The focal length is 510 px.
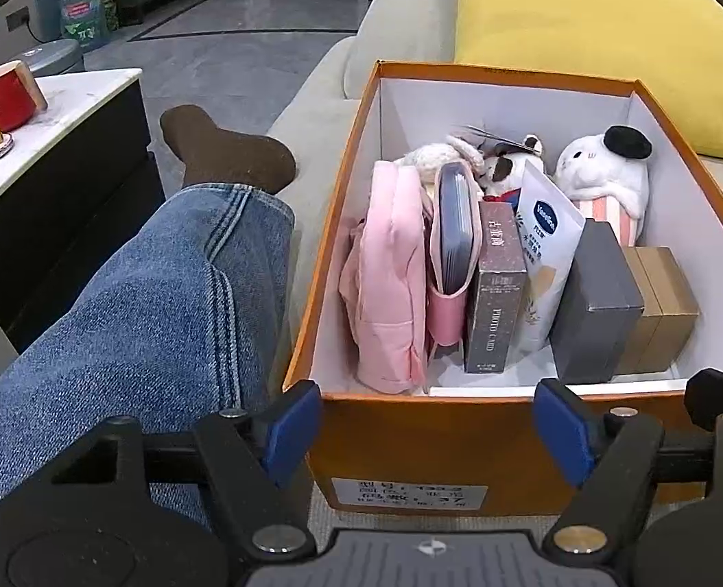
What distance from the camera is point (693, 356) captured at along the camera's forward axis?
232mm

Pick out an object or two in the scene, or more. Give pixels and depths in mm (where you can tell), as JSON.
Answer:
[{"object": "brown card box", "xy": [494, 304], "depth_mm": 237}, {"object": "gold box", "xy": [665, 304], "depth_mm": 230}, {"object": "white lotion tube", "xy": [549, 236], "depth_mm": 241}, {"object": "pink pouch", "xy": [387, 284]}, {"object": "orange shoe box", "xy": [497, 448], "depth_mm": 177}, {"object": "yellow cushion", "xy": [607, 30], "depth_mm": 470}]

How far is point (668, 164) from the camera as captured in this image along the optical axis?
27.2 centimetres

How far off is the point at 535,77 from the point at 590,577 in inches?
13.38

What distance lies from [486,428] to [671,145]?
22.6 centimetres

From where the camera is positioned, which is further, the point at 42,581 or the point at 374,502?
the point at 374,502

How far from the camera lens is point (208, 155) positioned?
1.523ft

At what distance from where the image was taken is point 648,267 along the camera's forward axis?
25.0 cm

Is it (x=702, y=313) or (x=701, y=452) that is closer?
(x=701, y=452)

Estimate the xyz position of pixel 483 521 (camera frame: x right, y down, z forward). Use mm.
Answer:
(53, 105, 214)

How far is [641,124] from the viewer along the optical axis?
12.14 inches

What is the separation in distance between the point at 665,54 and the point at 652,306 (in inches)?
16.18

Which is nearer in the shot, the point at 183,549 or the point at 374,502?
the point at 183,549

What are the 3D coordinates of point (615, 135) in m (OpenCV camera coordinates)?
(0.160, -0.101, 0.287)

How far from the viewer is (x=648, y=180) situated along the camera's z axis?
29.0 cm

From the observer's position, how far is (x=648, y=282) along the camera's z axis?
0.791 feet

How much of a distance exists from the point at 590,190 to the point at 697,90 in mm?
328

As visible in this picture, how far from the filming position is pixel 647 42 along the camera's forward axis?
0.466 metres
